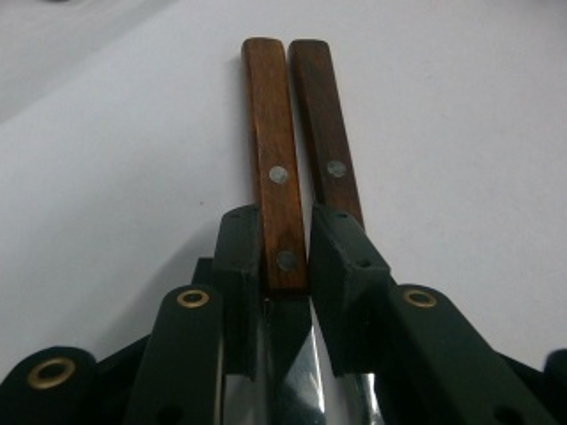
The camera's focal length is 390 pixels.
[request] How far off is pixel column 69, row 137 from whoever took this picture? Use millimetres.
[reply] The depth is 123 millimetres.
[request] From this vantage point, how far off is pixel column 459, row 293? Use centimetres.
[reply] It's 12.5 centimetres away.
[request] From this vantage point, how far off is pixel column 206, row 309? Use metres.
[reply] Looks like 0.064 metres.
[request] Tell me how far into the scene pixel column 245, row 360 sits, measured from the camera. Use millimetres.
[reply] That's 75 millimetres.
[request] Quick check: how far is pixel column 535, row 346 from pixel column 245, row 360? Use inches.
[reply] I get 3.8 inches.
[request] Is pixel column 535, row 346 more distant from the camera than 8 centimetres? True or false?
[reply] True
